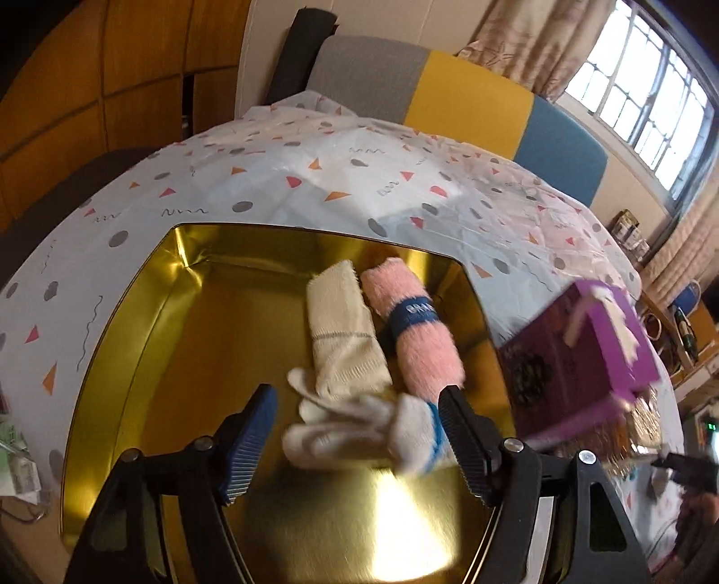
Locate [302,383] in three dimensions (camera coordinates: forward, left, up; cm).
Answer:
(17.9, 3.6, -4.6)

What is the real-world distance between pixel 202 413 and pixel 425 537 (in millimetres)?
181

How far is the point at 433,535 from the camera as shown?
14.4cm

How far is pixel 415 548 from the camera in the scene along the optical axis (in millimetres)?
136

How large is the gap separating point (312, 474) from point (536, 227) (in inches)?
26.09

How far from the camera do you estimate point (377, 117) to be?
753 millimetres

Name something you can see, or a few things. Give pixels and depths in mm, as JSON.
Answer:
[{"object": "cream towel", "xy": [341, 332], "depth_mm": 189}, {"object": "pink roll", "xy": [422, 341], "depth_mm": 194}]

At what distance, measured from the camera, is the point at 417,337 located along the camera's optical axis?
0.643 ft

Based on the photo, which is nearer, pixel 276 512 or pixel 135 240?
pixel 276 512

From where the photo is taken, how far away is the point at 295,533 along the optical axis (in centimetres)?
13.1

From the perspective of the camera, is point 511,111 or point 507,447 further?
point 511,111

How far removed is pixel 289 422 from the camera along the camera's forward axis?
6.99 inches

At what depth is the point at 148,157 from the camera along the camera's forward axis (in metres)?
0.404

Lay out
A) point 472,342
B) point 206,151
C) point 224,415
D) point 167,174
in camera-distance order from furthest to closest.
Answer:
point 206,151, point 167,174, point 472,342, point 224,415

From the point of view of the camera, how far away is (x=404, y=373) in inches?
7.70

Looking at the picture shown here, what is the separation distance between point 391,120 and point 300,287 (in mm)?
808

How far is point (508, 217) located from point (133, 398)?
28.33 inches

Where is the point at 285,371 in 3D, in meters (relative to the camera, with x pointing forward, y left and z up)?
(0.201, 0.054, -0.043)
